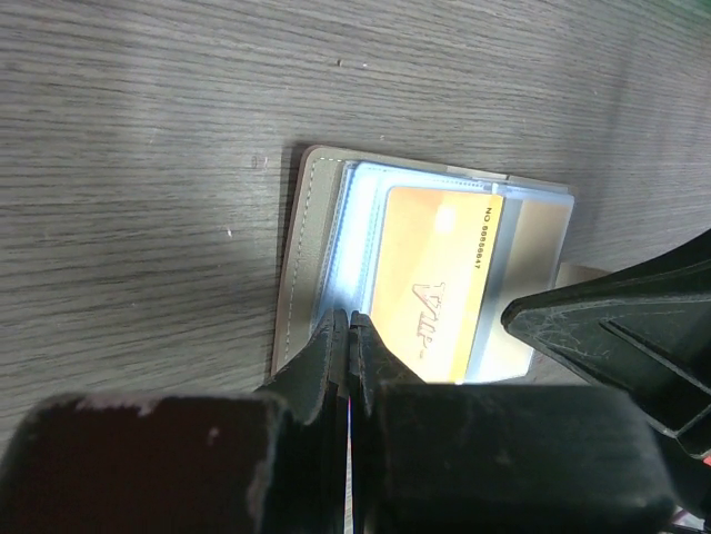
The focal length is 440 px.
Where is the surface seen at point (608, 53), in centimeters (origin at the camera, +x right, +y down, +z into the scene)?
(12.2, -10.4, 20.9)

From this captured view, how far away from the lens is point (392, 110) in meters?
0.148

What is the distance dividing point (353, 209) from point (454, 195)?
0.137 feet

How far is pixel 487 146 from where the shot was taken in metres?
0.180

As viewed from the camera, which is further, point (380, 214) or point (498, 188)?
point (498, 188)

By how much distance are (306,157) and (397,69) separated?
0.148 ft

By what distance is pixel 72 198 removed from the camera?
0.103 meters

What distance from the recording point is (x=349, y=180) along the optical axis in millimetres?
137

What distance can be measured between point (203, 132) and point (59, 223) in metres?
0.041

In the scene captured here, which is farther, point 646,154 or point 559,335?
point 646,154

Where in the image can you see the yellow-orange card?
(433, 278)

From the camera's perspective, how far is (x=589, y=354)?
0.590 ft

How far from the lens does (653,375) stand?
17.8cm

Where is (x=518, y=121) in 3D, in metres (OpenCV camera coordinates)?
(0.069, -0.063, 0.186)

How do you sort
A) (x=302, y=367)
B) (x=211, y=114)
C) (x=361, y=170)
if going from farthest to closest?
(x=361, y=170)
(x=211, y=114)
(x=302, y=367)

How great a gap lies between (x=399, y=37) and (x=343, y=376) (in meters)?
0.112

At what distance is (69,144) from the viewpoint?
0.100 meters

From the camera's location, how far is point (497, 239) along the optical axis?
17.9 cm
